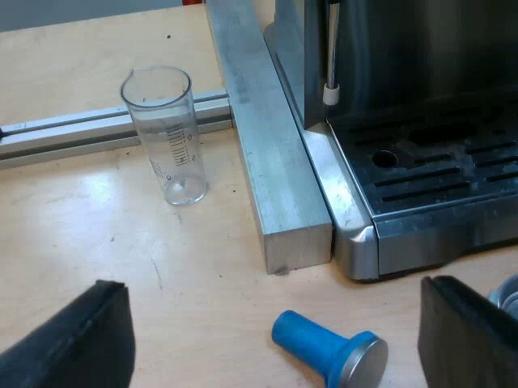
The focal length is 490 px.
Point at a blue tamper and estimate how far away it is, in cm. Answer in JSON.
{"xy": [353, 363], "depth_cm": 28.1}
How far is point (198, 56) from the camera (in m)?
0.596
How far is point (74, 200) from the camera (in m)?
0.450
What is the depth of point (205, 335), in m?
0.353
